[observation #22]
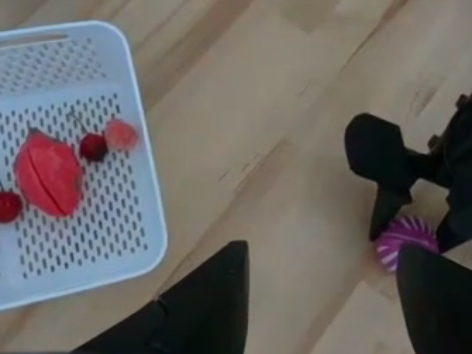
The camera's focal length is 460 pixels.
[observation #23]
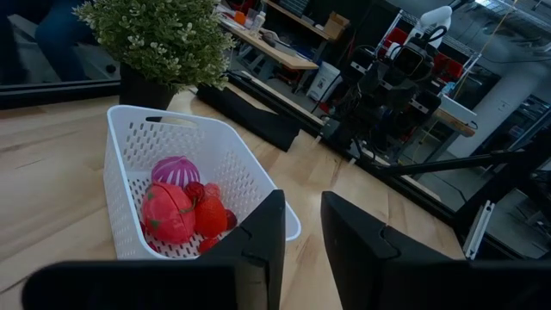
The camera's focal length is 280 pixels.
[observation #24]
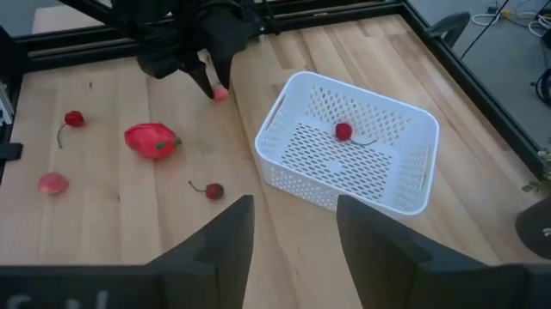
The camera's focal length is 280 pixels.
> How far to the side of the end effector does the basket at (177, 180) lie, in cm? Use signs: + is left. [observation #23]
12.0
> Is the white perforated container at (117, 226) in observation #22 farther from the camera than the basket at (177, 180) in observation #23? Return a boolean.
True
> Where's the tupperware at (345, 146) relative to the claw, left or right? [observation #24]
right
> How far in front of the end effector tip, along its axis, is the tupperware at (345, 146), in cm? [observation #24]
29.2
